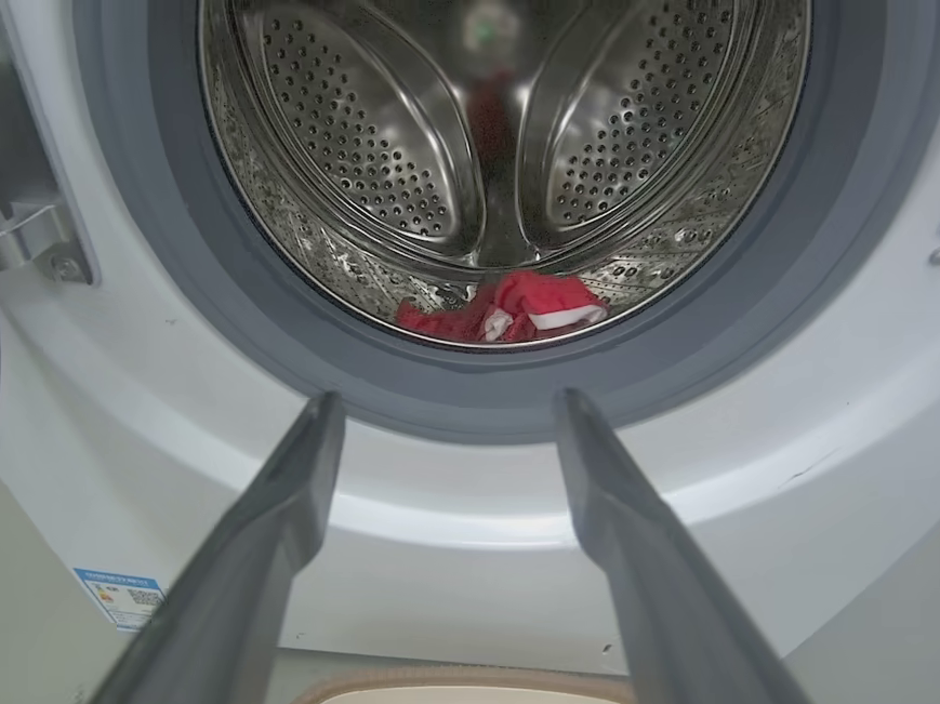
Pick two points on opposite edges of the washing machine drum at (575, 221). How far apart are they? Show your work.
Real size ≈ 33.6 cm
Endpoints: (137, 221), (889, 221)
Apparent size = 889 - 137 = 752 px
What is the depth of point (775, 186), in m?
0.264
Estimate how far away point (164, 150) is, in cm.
22.7
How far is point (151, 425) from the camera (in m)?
0.315
